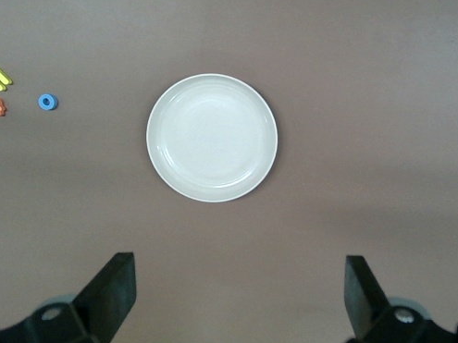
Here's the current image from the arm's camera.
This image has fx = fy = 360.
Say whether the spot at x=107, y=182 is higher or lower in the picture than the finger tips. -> higher
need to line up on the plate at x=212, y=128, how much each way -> left by 3in, then up by 1in
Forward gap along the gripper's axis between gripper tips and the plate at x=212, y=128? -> around 16in
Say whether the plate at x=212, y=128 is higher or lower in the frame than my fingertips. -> higher
